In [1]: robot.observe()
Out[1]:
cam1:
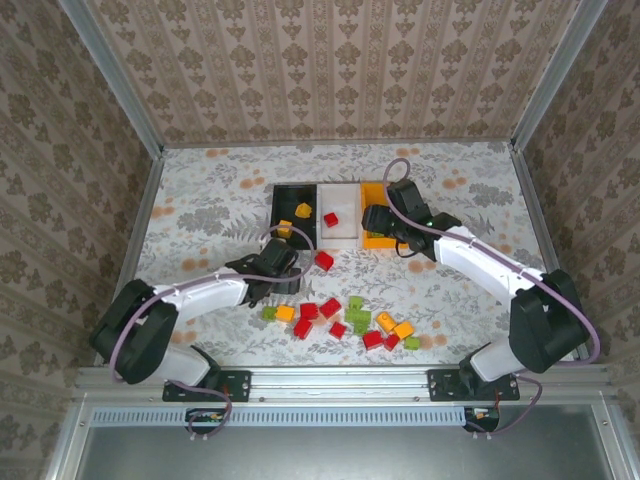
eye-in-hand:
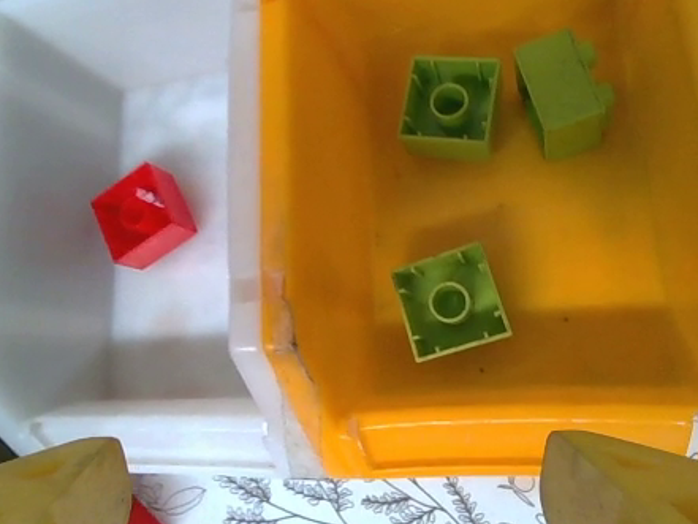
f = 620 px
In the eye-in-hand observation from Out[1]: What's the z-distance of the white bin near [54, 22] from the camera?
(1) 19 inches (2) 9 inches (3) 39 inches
(2) 9 inches
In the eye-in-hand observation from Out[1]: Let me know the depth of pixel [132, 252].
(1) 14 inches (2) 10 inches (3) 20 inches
(2) 10 inches
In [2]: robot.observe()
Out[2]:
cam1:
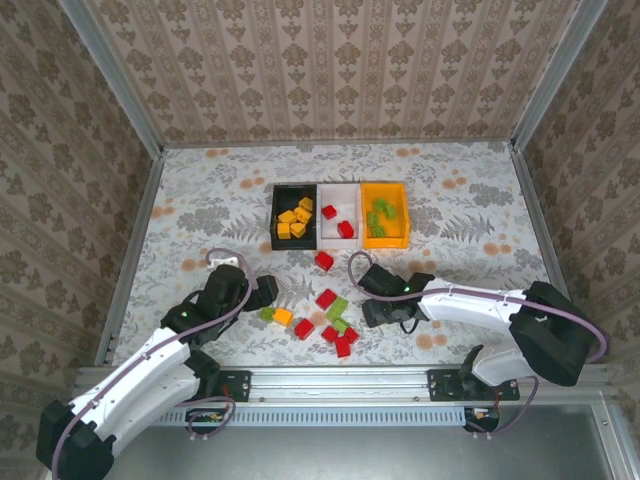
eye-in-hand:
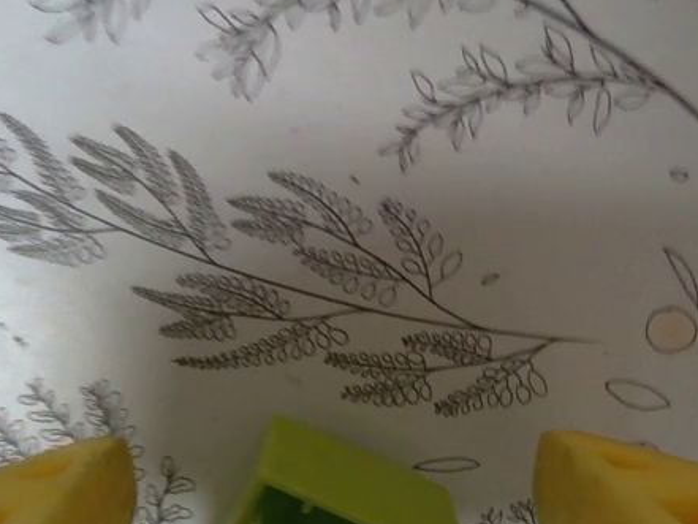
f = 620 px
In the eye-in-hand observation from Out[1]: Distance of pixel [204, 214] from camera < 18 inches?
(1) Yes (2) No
(1) Yes
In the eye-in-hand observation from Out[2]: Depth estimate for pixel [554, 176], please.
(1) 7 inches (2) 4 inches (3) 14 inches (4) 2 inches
(2) 4 inches
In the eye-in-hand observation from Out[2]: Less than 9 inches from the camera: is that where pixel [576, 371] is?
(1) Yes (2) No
(1) Yes
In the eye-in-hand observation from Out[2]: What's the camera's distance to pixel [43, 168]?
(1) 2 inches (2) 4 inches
(2) 4 inches
